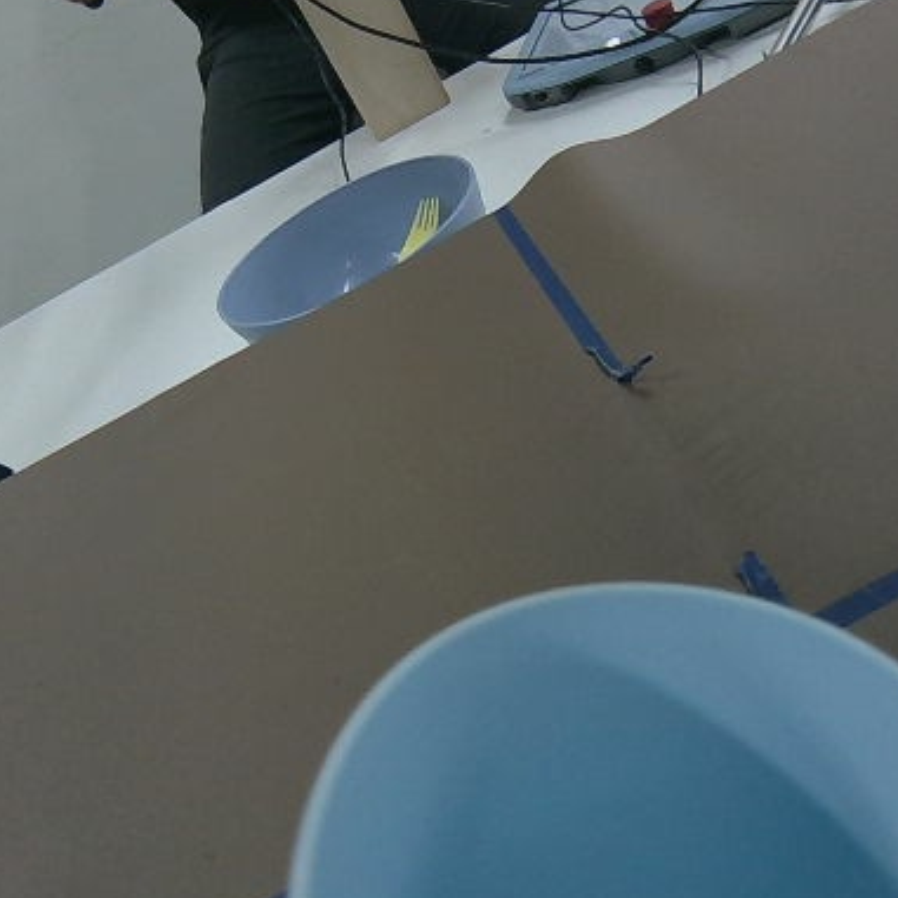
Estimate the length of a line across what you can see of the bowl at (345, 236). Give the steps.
Real size ≈ 19.6 cm
Edges: (217, 310), (472, 168)
Size in pixels = √((472 − 217)² + (310 − 168)²) = 292 px
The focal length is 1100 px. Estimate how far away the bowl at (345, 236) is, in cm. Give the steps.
Distance from the camera = focal length × real size / size in pixels = 1100 × 19.6 / 292 = 73.8 cm
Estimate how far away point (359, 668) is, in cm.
39.2
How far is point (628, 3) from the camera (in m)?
1.067
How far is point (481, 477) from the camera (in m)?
0.448
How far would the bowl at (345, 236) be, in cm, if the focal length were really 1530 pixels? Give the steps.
Distance from the camera = focal length × real size / size in pixels = 1530 × 19.6 / 292 = 102.7 cm
